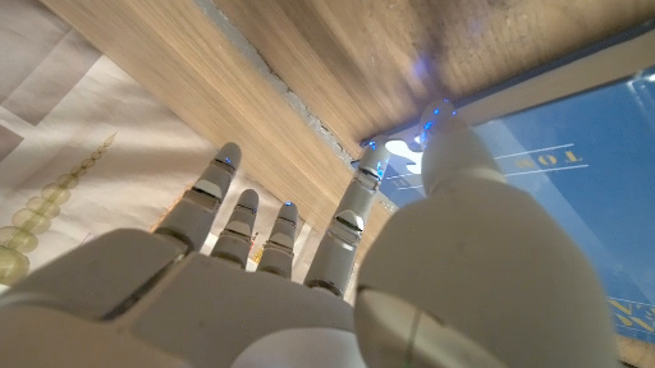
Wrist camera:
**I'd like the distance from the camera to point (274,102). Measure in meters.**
0.251 meters.

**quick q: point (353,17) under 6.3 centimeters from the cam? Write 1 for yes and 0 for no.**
0

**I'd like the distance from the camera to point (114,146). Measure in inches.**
14.5 inches.

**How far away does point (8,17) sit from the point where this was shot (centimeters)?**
31.2 centimeters.

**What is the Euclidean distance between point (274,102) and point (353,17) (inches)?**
4.7 inches.

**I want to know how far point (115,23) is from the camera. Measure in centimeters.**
27.5 centimeters.

